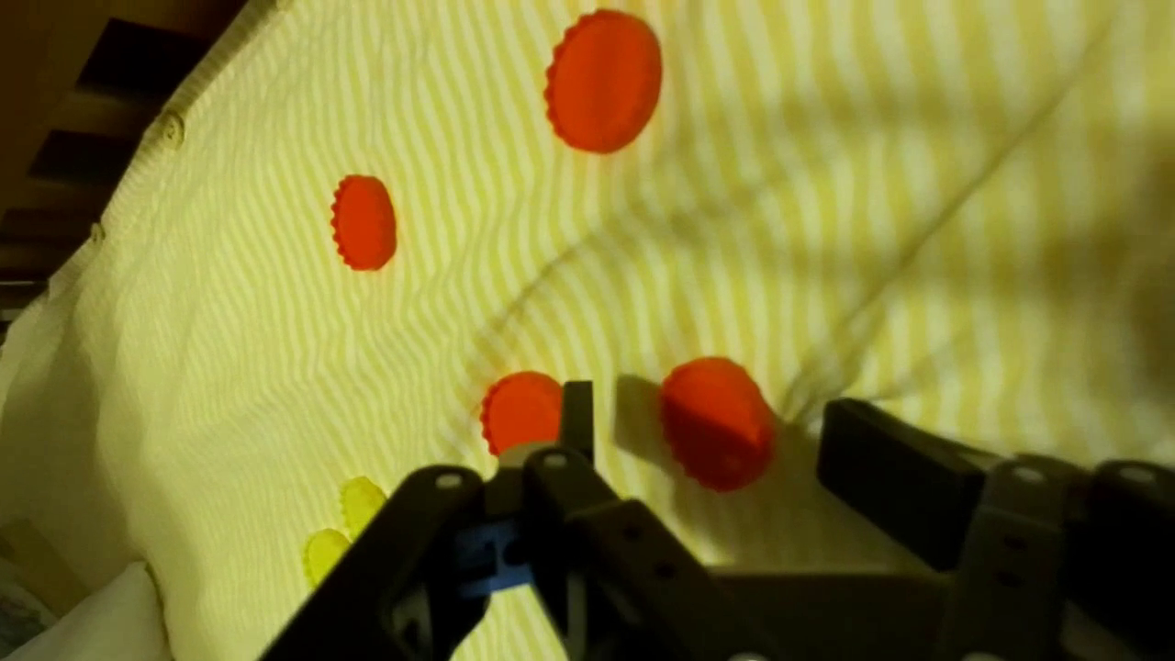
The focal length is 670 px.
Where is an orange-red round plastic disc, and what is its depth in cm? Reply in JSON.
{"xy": [364, 214], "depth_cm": 23.2}
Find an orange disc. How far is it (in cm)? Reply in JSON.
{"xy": [601, 95], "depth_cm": 16.6}
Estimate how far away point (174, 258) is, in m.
0.32
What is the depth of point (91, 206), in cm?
40.8
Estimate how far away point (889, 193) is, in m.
0.13
